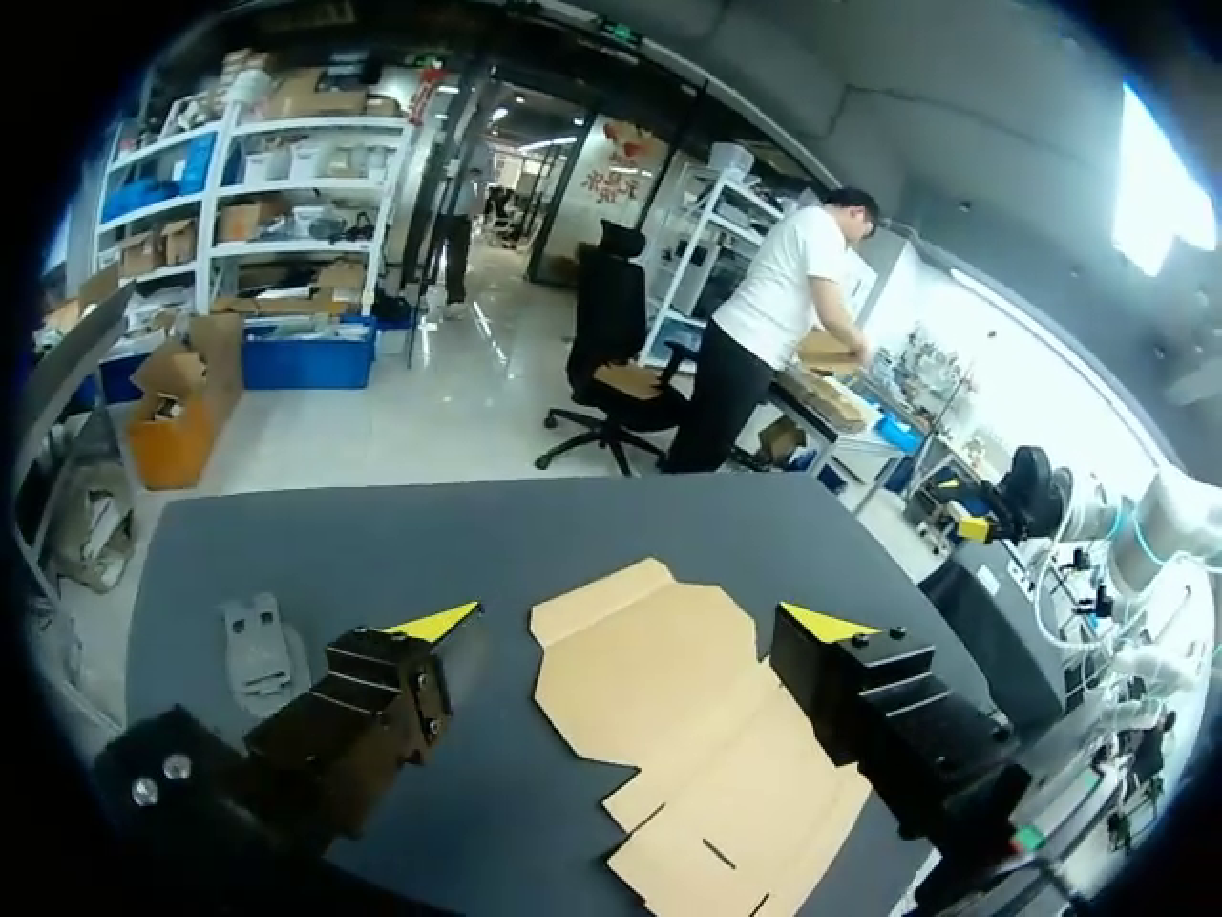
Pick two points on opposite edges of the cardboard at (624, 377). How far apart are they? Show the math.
True span ≈ 29.0 cm
Opposite edges: (598, 368), (659, 389)
Span in the image = sqrt((659 - 598)^2 + (389 - 368)^2) = 65 px
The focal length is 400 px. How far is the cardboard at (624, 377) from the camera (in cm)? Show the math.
Depth = focal length * true span / span in the image = 400 * 29.0 / 65 = 178.5 cm
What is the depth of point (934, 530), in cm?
285.1
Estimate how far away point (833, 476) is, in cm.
219.0
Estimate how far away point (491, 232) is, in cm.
416.2
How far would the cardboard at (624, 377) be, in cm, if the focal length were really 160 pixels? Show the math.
Depth = focal length * true span / span in the image = 160 * 29.0 / 65 = 71.4 cm
